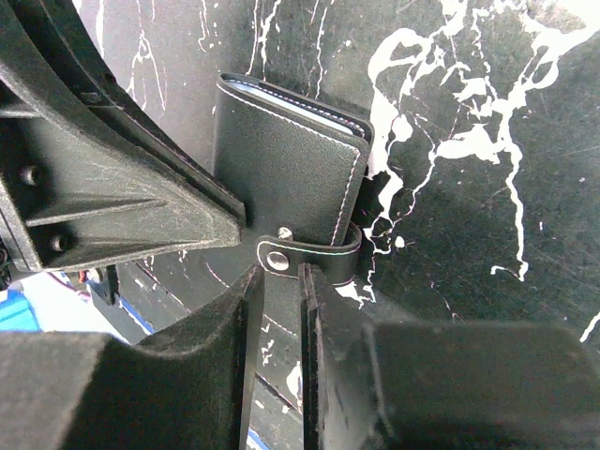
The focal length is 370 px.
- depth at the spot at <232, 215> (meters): 0.165
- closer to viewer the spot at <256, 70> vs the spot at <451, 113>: spot at <451, 113>
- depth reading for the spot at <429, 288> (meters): 0.143
